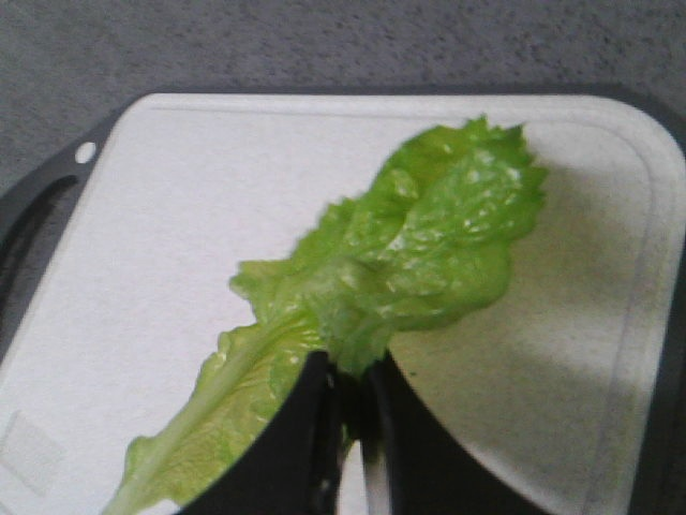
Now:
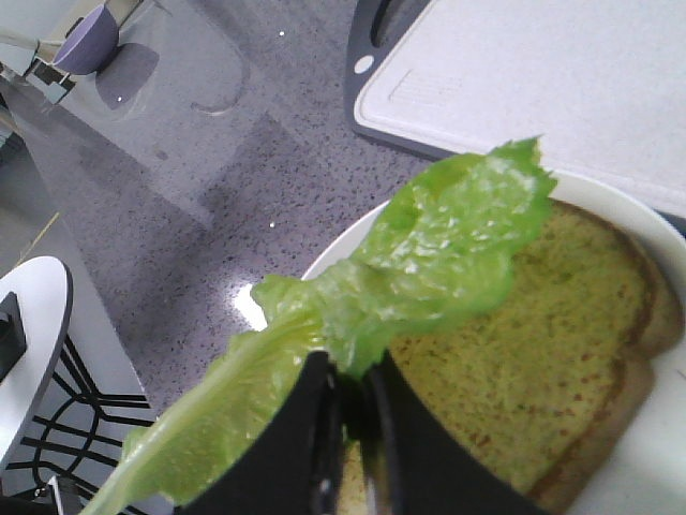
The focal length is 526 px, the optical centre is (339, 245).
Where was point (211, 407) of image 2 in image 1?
moved
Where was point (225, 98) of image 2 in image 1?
out of view
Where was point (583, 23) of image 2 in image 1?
[152, 395]
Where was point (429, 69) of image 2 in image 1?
[20, 422]
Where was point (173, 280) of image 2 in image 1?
out of view
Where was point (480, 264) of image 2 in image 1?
moved
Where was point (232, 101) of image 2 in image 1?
out of view
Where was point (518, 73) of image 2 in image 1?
[96, 462]
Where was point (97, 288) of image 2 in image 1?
out of view
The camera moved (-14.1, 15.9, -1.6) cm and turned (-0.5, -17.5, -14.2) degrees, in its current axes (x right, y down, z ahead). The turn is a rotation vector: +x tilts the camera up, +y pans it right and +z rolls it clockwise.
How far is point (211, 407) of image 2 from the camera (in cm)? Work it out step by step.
Same point in image 1: it moved, so can't triangulate
Estimated depth ≈ 13.8 cm
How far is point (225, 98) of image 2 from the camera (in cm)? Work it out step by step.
Same point in image 1: out of view, so can't triangulate
Estimated depth ≈ 49.9 cm
